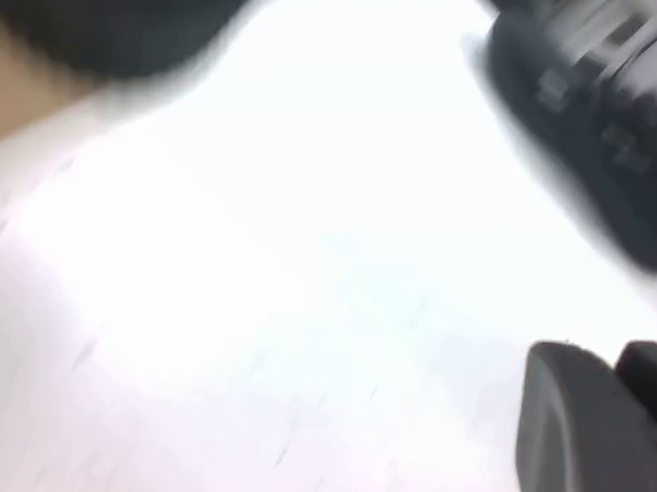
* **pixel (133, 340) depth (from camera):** 41.5 centimetres.
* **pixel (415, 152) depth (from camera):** 63.9 centimetres.
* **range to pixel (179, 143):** 50.4 centimetres.
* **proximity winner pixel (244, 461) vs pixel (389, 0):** Pixel (244, 461).
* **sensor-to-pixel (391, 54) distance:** 69.4 centimetres.
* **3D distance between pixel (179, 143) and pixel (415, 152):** 20.4 centimetres.
